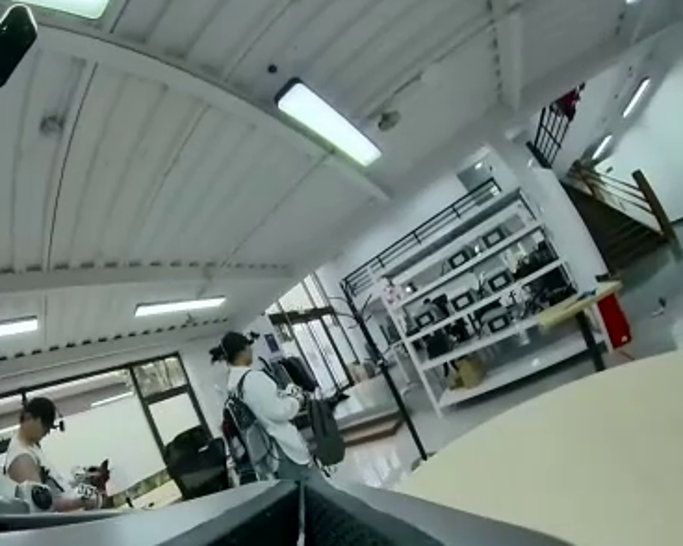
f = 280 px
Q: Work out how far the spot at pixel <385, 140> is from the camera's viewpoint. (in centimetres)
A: Approximately 308 cm.
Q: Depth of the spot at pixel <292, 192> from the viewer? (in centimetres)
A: Depth: 307 cm.
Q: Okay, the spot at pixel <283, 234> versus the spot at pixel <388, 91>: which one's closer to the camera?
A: The spot at pixel <388, 91> is nearer the lens.
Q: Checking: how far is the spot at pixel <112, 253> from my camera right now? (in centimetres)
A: Its depth is about 218 cm.
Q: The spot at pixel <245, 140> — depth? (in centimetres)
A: Depth: 213 cm.
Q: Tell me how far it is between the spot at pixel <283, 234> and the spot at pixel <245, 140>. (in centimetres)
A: It comes to 173 cm.
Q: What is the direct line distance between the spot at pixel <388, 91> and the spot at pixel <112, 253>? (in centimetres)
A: 293 cm or so.
